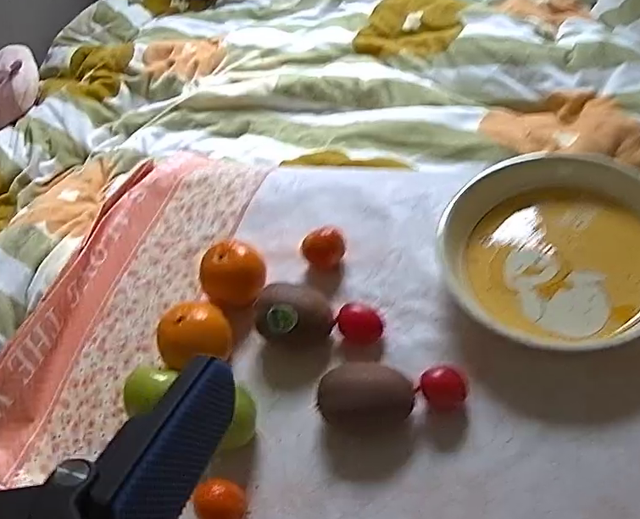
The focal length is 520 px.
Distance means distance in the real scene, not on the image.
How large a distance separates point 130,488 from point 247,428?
10.59 inches

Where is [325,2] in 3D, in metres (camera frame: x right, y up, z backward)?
(-0.013, 0.636, -1.192)

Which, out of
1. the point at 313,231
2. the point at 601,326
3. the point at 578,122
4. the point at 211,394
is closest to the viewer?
the point at 211,394

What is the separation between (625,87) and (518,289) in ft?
1.936

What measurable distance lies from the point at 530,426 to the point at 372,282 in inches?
6.74

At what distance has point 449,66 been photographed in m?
0.892

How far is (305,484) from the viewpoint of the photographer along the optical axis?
32.3 centimetres

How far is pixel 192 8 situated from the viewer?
152.9cm

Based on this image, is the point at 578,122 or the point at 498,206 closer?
the point at 498,206

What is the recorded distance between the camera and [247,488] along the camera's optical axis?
332mm

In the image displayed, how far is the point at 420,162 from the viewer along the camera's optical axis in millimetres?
776

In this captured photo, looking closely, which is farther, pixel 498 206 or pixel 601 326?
pixel 498 206

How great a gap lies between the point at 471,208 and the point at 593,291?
0.123 m

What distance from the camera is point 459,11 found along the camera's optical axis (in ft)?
3.097

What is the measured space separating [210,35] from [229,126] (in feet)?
1.367

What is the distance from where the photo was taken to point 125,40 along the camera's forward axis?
1.315 metres

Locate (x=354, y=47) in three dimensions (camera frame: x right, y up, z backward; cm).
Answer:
(6.0, 44.8, -104.4)

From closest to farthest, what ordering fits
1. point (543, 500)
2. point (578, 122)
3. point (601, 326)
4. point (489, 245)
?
1. point (543, 500)
2. point (601, 326)
3. point (489, 245)
4. point (578, 122)

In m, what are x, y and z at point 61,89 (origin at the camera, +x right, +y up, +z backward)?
(-0.669, 0.391, -1.137)

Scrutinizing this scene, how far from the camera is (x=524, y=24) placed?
0.882m

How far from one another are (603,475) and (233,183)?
0.448m

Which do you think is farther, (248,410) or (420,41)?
(420,41)

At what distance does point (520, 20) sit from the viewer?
891 millimetres
